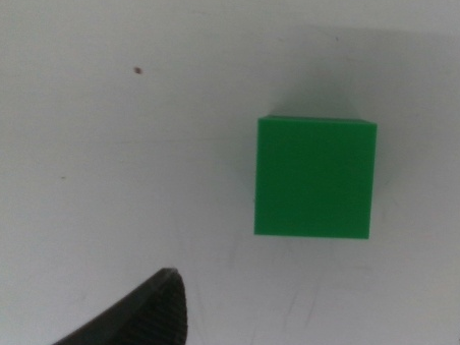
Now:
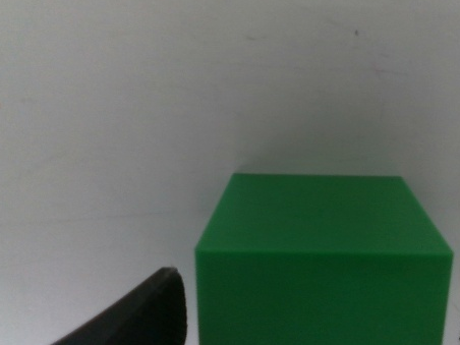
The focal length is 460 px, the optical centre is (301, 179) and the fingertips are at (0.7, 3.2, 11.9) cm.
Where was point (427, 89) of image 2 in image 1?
[376, 70]
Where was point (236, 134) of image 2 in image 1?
[270, 92]
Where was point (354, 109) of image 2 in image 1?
[335, 80]
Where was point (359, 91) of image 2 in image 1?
[338, 70]
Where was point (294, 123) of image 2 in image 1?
[302, 87]
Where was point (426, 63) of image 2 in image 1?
[375, 56]
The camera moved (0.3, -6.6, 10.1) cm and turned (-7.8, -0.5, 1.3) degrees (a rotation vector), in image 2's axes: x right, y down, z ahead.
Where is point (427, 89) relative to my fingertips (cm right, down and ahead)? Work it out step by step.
Match in image 1: (376, 70)
Lens distortion: small
With the camera's turn undone = (376, 70) rotated by (7.8, 0.5, -1.3) degrees = (380, -1)
Disparity in y = -1 - 89 = -90 px
Pixels from centre = -1 - 179 = -180 px
Depth = (focal length * move down - pixels from centre * move ahead) / disparity = (460 * (-6.6) - (-180) * 10.1) / (-90) = (-3036 - (-1818)) / (-90) = -1218 / (-90) = 13.5 cm
Right of the camera = (x - centre x) * depth / focal length = (427 - 301) * 13.5 / 460 = 3.7 cm
Down from the camera = (y - centre y) * depth / focal length = (89 - 179) * 13.5 / 460 = -2.6 cm
Offset = (right, down, depth) - fingertips = (3.7, -2.6, 13.5) - (0.7, 3.2, 11.9) = (3.0, -5.8, 1.6) cm
Is that point where the fingertips would close? no
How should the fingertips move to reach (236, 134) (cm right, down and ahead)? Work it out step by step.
Match in image 1: (270, 92)
Lens distortion: small
With the camera's turn undone = (270, 92) rotated by (7.8, 0.5, -1.3) degrees = (270, 26)
Disparity in y = 26 - 134 = -108 px
Pixels from centre = 26 - 179 = -153 px
Depth = (focal length * move down - pixels from centre * move ahead) / disparity = (460 * (-6.6) - (-153) * 10.1) / (-108) = (-3036 - (-1545.3)) / (-108) = -1490.7 / (-108) = 13.8 cm
Right of the camera = (x - centre x) * depth / focal length = (236 - 301) * 13.8 / 460 = -1.9 cm
Down from the camera = (y - centre y) * depth / focal length = (134 - 179) * 13.8 / 460 = -1.4 cm
Offset = (right, down, depth) - fingertips = (-1.9, -1.4, 13.8) - (0.7, 3.2, 11.9) = (-2.6, -4.6, 1.9) cm
Is that point where the fingertips would close? no
